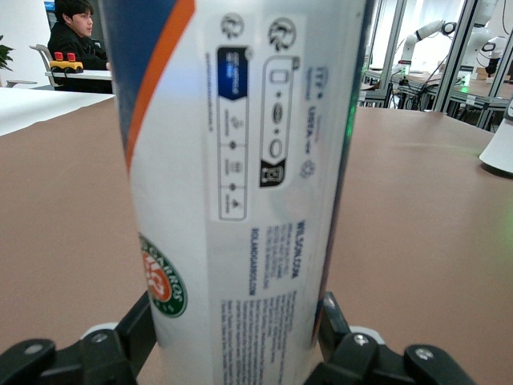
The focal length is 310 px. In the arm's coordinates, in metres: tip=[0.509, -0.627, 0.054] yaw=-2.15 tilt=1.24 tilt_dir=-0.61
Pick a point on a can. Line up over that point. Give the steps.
Can: pixel (237, 91)
Spot straight below the gripper: (237, 383)
Gap right in the image ≈ 0.000 m
Gap up in the image ≈ -0.054 m (as if seen from straight overhead; perspective puts the point's pixel above the landing spot)
Image right, in the arm's axes = (cos(yaw), sin(yaw)) = (cos(-2.15), sin(-2.15)) = (-0.547, -0.837)
Image up, in the arm's axes = (-sin(yaw), cos(yaw)) = (0.837, -0.547)
Move = gap right · image right + gap up · image up = 0.000 · (-0.547, -0.837) + (-0.054) · (0.837, -0.547) = (-0.045, 0.030) m
Target = tip + move = (0.509, -0.627) + (-0.045, 0.030) = (0.464, -0.597) m
Length of the move = √((-0.045)² + 0.030²) = 0.054 m
Lined up to begin with (within 0.02 m)? 0.054 ≥ 0.02, so no
